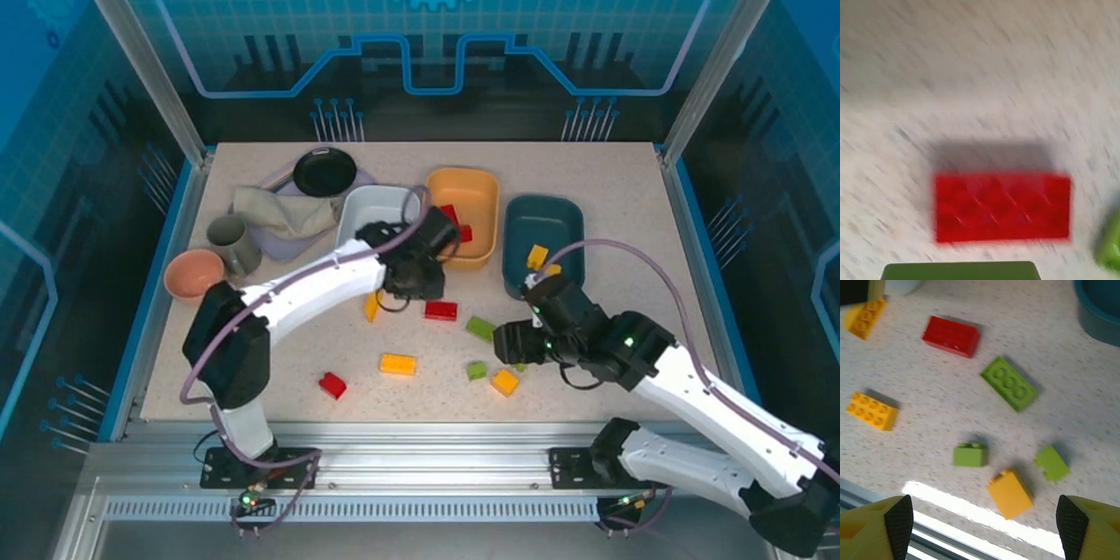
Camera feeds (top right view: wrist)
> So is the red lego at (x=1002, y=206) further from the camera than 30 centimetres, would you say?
no
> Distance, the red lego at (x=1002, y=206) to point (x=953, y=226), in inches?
0.9
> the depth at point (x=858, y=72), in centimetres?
19.3
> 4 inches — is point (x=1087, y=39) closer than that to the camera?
no
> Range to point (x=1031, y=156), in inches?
8.2
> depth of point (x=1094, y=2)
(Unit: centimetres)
21.2
